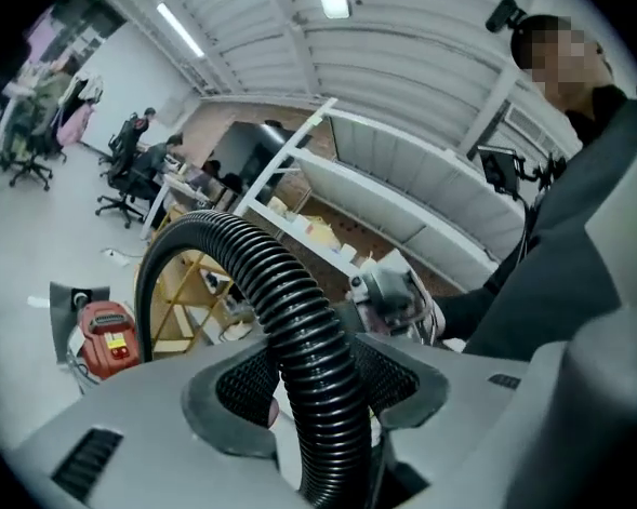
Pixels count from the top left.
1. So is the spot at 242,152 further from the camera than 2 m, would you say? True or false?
False.
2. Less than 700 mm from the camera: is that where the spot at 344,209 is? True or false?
False.
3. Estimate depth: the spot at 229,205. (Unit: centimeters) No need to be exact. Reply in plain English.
From the lens, the spot at 229,205 is about 154 cm away.
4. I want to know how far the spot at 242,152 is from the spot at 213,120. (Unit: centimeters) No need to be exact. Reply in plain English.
Straight-line distance, the spot at 242,152 to the spot at 213,120: 254 cm.
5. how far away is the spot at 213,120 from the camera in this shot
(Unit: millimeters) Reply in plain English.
Relative to the camera, the spot at 213,120 sits at a depth of 2512 mm.
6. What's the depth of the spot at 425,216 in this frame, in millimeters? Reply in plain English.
The range from the camera to the spot at 425,216 is 748 mm.
